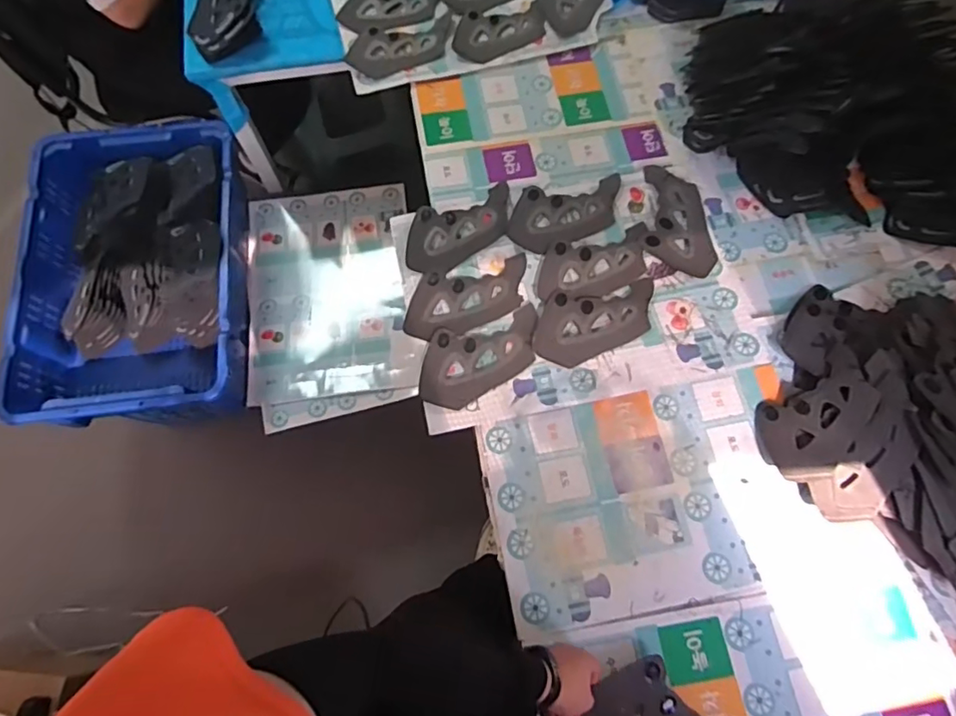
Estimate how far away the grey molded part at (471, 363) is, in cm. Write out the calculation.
Edges: (418, 387), (534, 353)
Real span ≈ 18.6 cm
Span in pixels = √((534 - 418)² + (387 - 353)²) = 121 px
Focal length ≈ 560 px
Distance from the camera = focal length × real span / span in pixels = 560 × 18.6 / 121 = 86.1 cm
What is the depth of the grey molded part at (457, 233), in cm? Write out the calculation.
Edges: (405, 249), (507, 217)
Real span ≈ 17.9 cm
Span in pixels = √((507 - 405)² + (249 - 217)²) = 107 px
Distance from the camera = focal length × real span / span in pixels = 560 × 17.9 / 107 = 93.7 cm
